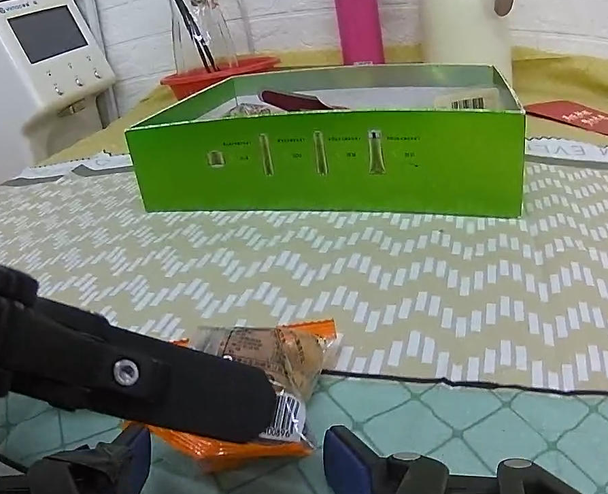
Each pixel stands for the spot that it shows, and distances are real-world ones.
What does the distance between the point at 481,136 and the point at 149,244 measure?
0.225 metres

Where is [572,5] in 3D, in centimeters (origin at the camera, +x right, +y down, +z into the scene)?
(42.8, -38.5, 65.1)

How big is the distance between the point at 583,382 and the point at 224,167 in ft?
0.867

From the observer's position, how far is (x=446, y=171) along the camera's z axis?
307 mm

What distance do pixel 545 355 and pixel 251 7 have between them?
77.3 centimetres

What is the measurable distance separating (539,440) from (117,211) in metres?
0.357

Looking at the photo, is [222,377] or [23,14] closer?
[222,377]

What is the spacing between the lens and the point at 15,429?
185 millimetres

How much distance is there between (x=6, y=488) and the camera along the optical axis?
0.071m

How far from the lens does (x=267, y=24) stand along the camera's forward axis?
2.637 ft

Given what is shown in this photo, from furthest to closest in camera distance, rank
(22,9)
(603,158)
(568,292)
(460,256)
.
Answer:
(22,9), (603,158), (460,256), (568,292)

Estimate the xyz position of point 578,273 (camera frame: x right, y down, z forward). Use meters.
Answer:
(0.147, 0.010, 0.243)

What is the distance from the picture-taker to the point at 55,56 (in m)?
0.758

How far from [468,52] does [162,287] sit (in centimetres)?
55.0

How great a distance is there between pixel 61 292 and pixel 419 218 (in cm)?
23.1

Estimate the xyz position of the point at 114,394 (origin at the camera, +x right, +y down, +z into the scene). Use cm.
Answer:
(-3.6, 2.7, 8.8)

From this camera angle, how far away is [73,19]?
0.813 m

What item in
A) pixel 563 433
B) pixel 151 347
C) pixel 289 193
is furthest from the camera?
pixel 289 193

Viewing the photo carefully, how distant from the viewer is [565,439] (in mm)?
154

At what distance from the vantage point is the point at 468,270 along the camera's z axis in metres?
0.260

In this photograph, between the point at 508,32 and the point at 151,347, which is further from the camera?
the point at 508,32

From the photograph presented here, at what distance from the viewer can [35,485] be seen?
70 mm

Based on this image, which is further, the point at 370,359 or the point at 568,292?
the point at 568,292
